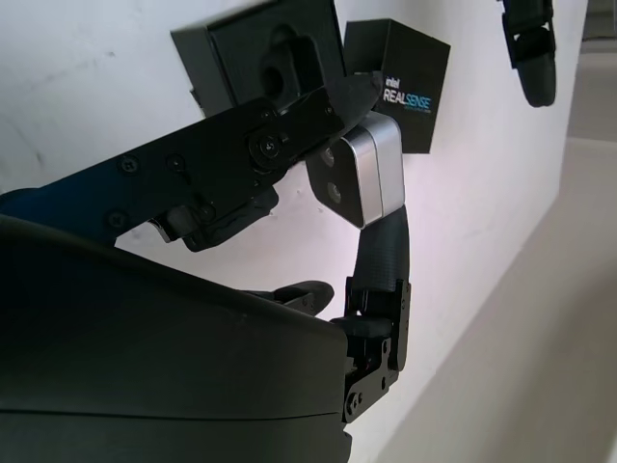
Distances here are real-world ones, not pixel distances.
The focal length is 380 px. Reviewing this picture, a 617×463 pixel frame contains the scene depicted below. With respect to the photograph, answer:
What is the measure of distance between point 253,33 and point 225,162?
0.141 meters

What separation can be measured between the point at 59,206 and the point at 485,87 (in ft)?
1.684

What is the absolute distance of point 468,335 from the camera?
2.271 feet

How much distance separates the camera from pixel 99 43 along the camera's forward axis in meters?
0.181

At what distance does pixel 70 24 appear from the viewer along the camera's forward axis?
0.562 ft

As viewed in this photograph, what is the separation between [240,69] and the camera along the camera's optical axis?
0.629 ft

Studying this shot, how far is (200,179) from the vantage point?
0.076 m

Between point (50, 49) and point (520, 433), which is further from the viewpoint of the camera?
point (520, 433)

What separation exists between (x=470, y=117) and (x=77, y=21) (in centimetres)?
42.4

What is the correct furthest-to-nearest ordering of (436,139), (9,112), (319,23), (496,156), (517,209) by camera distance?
1. (517,209)
2. (496,156)
3. (436,139)
4. (319,23)
5. (9,112)

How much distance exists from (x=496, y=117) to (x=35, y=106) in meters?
0.524

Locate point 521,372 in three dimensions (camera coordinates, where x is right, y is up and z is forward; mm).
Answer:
(351, -241, 647)

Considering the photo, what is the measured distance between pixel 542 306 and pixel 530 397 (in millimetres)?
185

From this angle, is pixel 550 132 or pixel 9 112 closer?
pixel 9 112

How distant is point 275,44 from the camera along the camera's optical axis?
20.6 centimetres

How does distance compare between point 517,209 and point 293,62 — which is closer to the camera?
point 293,62

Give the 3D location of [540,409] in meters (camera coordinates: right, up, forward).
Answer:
(0.361, -0.286, 0.607)

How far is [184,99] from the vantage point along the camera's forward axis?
0.217 m

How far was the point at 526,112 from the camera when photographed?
59.3cm

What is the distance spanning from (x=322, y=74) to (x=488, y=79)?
13.21 inches

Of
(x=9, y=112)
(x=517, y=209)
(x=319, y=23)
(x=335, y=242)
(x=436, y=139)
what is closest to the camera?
(x=9, y=112)

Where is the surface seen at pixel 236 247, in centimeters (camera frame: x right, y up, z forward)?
(-5.5, -1.0, 26.2)

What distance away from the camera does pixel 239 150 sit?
0.268 feet
